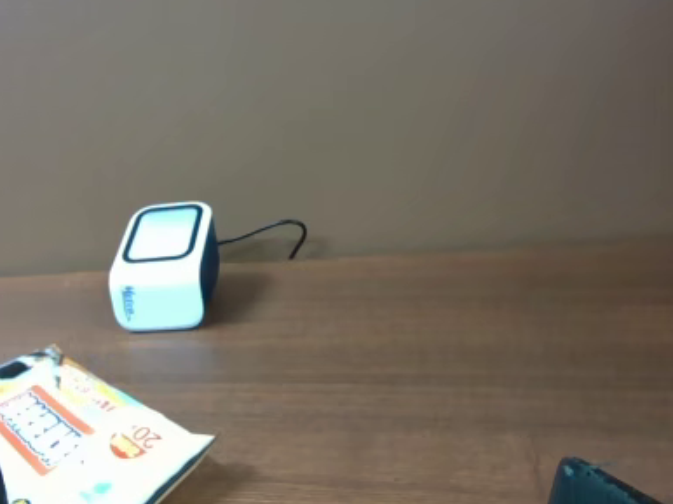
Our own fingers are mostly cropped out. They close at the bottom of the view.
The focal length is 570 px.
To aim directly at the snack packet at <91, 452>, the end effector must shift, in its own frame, down.
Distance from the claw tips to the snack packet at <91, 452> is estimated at 284 mm.
